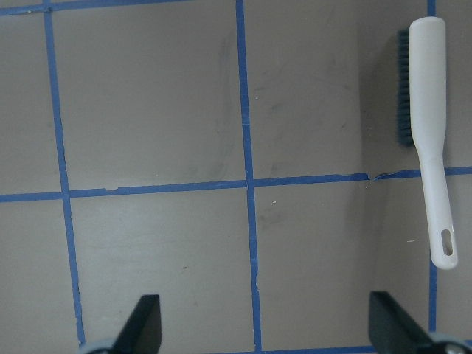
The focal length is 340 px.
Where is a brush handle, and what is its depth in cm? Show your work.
Location: (428, 29)
Edges: (425, 18), (438, 267)
Span in the image = √((438 - 425)² + (267 - 18)²) = 249 px
Real span ≈ 27.2 cm
Depth = focal length · real span / span in the image = 340 · 27.2 / 249 = 37.1 cm
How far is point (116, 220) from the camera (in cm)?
45.7
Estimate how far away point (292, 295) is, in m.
0.464
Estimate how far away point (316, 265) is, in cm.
45.9
